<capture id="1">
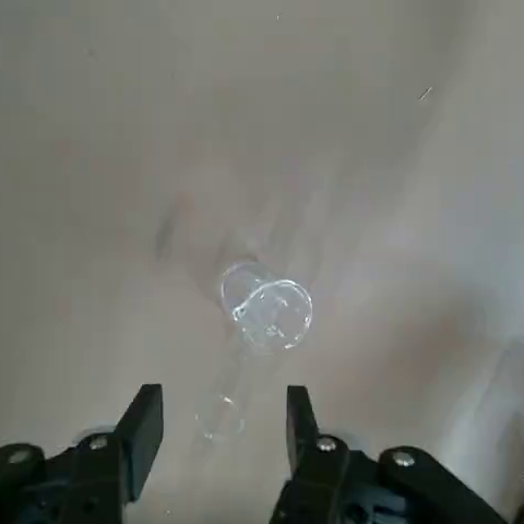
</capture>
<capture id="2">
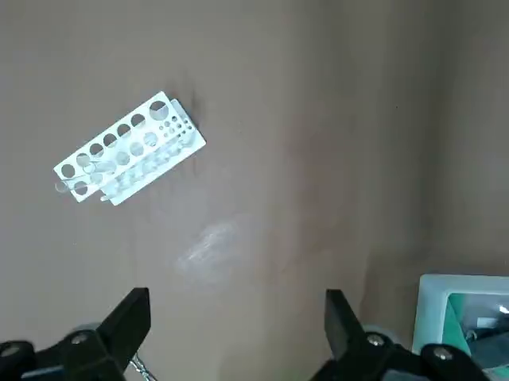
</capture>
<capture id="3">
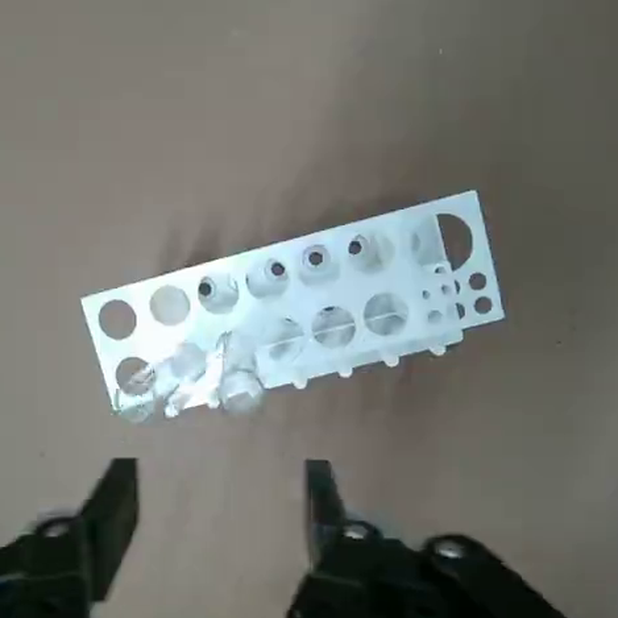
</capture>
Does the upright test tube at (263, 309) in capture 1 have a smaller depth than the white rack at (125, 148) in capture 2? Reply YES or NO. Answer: YES
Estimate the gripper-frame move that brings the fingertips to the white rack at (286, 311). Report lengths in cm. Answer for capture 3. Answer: right by 2.6 cm, up by 3.8 cm and forward by 12.7 cm
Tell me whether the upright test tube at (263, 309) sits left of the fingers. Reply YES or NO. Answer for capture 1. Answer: NO
